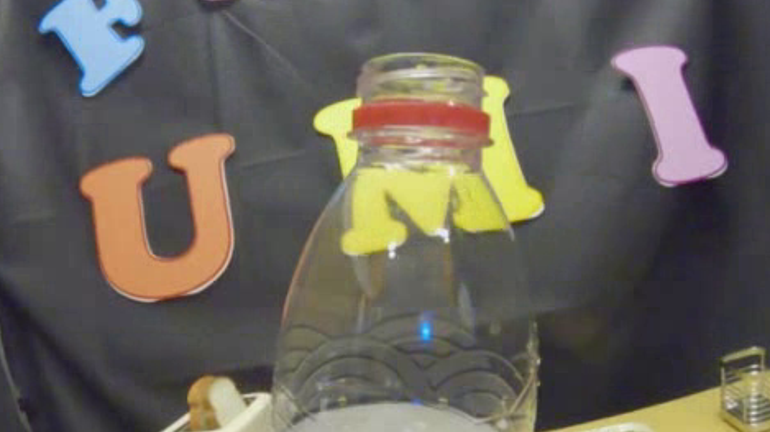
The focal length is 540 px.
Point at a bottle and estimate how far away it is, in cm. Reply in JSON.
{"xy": [404, 404], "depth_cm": 9.8}
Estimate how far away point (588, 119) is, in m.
0.825
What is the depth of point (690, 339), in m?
0.821
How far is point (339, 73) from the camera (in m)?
0.862
